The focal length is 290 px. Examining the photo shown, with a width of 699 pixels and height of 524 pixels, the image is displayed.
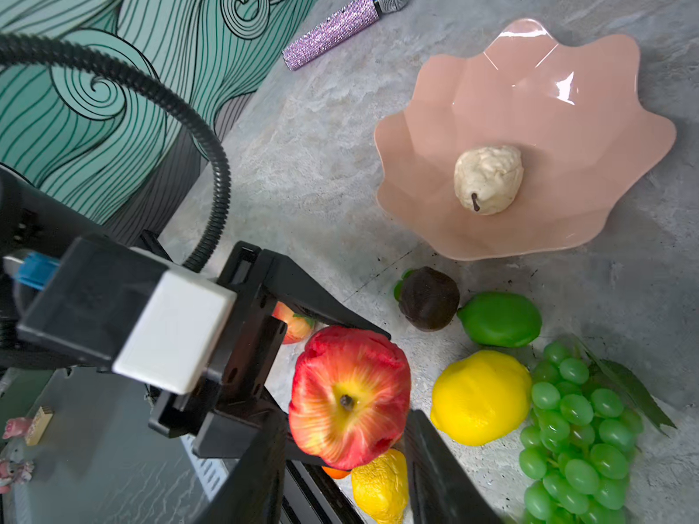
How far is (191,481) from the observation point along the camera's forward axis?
0.39 meters

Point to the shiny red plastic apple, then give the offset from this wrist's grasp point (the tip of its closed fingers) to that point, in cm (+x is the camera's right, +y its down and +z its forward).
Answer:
(349, 394), offset (0.3, 0.9, 4.5)

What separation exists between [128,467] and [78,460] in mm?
142

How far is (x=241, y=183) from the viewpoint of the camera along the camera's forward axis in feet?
1.77

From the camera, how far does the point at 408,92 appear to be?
0.43 meters

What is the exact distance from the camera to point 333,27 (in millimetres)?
502

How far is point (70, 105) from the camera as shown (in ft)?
1.54

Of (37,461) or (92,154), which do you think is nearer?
(92,154)

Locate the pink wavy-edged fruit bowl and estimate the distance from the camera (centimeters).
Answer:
(549, 91), 31.4 centimeters

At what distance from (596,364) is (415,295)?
151 mm

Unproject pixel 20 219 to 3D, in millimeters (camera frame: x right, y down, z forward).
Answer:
(-136, -17, 119)

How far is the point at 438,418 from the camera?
259 millimetres

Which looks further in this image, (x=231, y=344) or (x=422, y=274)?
(x=422, y=274)

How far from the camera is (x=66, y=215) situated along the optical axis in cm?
14.0

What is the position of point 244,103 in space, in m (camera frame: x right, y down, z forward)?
(-0.237, -0.337, 0.660)

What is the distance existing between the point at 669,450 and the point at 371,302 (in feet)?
0.87

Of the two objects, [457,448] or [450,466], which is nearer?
[450,466]

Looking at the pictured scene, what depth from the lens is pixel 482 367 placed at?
0.25 metres

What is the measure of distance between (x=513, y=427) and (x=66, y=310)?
27.7 centimetres
